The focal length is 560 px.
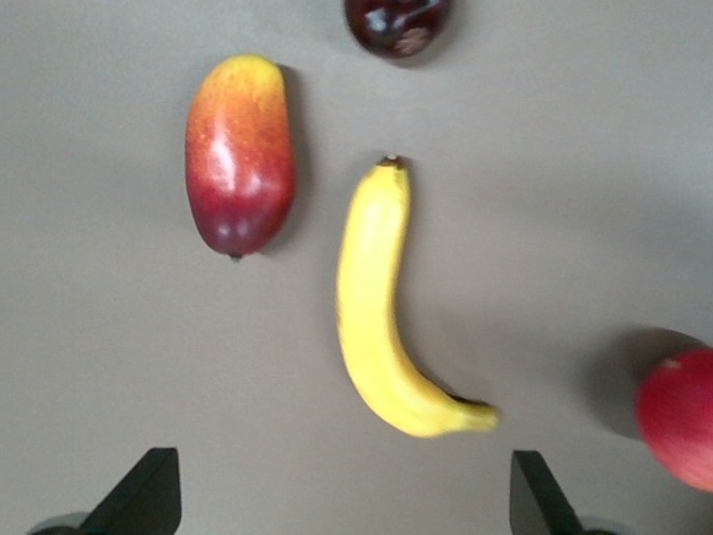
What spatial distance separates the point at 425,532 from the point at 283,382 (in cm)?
15.8

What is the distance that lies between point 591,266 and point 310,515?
0.936ft

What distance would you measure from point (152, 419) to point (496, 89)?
13.99 inches

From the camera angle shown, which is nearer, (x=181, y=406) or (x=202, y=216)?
(x=202, y=216)

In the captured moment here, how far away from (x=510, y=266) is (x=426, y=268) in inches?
2.16

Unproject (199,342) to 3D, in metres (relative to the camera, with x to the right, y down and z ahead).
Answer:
(-0.117, 0.056, 0.425)

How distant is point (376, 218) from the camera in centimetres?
33.7

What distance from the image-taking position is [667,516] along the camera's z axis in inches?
14.92

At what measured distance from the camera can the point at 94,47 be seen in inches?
15.17

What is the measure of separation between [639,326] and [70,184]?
407 millimetres

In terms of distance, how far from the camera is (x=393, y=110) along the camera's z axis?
35.4 centimetres

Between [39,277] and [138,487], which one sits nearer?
[138,487]

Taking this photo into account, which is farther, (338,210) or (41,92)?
(41,92)

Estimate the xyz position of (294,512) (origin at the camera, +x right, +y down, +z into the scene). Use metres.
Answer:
(-0.048, 0.194, 0.445)

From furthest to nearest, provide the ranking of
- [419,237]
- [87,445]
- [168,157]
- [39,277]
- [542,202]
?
[87,445]
[39,277]
[168,157]
[419,237]
[542,202]

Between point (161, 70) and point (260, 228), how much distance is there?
0.438 feet

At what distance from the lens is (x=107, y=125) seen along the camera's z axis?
0.398 meters

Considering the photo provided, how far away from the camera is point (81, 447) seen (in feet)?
1.553

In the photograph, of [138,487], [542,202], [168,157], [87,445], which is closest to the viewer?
[138,487]

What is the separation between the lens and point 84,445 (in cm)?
47.2

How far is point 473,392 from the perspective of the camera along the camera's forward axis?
38.8 centimetres

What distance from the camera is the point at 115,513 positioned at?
0.118m

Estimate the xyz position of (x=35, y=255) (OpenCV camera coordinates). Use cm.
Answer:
(-24.5, -0.9, 43.7)
